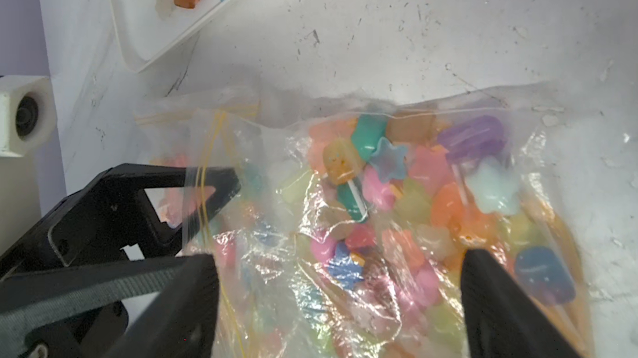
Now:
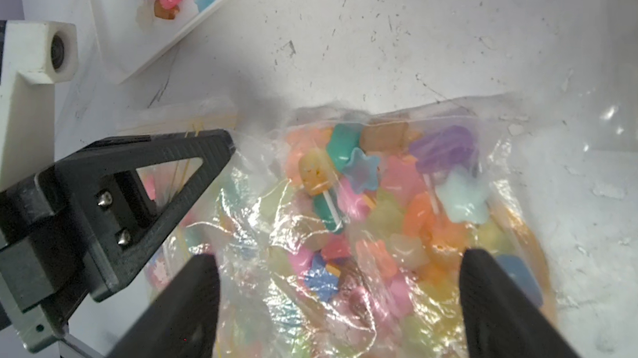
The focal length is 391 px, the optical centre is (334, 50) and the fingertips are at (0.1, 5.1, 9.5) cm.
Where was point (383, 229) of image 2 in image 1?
[410, 219]
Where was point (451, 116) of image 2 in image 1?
[481, 107]
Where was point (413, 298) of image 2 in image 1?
[441, 288]
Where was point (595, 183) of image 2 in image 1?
[633, 176]
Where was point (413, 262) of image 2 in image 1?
[441, 253]
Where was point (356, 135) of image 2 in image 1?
[382, 126]
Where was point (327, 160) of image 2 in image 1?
[353, 150]
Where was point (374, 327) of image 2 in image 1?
[400, 316]
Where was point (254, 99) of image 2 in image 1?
[276, 89]
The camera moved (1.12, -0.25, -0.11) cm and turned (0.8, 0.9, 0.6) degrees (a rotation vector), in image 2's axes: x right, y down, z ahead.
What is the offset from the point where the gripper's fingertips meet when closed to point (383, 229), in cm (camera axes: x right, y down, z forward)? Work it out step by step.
In image 1: (410, 219)
Lens distortion: small
With the camera's turn undone = (410, 219) rotated by (-0.8, -0.9, -0.6) degrees = (406, 224)
Parallax in x = 406 − 383 = 23 px
Pixels from centre = 406 − 334 = 72 px
Depth = (focal length × move right − pixels from centre × move ahead) ÷ parallax = (391 × 1.12 − 72 × (-0.11)) ÷ 23 = (437.92 − (-7.92)) ÷ 23 = 445.84 ÷ 23 = 19.4 cm
Right of the camera ≈ 2.5 cm
Down from the camera ≈ 8.3 cm
Offset = (right, down, depth) − fingertips = (2.5, 8.3, 19.4) − (0.1, 5.1, 9.5) = (2.4, 3.2, 9.9) cm
Would closing now pinch that exact spot? no
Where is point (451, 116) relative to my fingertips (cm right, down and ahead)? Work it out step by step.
In image 1: (481, 107)
Lens distortion: small
With the camera's turn undone = (481, 107) rotated by (-0.8, -0.9, -0.6) degrees = (475, 111)
Parallax in x = 475 − 451 = 24 px
Pixels from centre = 475 − 334 = 141 px
Depth = (focal length × move right − pixels from centre × move ahead) ÷ parallax = (391 × 1.12 − 141 × (-0.11)) ÷ 24 = (437.92 − (-15.51)) ÷ 24 = 453.43 ÷ 24 = 18.9 cm
Right of the camera ≈ 5.7 cm
Down from the camera ≈ 3.0 cm
Offset = (right, down, depth) − fingertips = (5.7, 3.0, 18.9) − (0.1, 5.1, 9.5) = (5.6, -2.1, 9.4) cm
Would closing now pinch that exact spot? no
